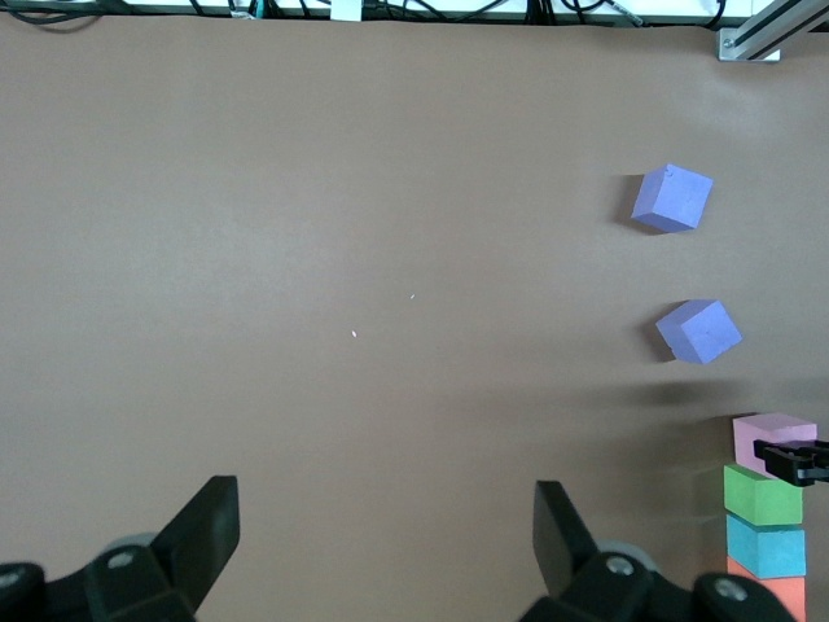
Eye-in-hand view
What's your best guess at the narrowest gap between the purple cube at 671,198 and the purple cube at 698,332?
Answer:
8.7 cm.
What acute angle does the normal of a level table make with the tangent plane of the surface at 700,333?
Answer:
89 degrees.
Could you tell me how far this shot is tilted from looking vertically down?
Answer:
2 degrees.
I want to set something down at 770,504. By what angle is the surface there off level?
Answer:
1 degree.
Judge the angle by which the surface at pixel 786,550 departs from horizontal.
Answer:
1 degree.
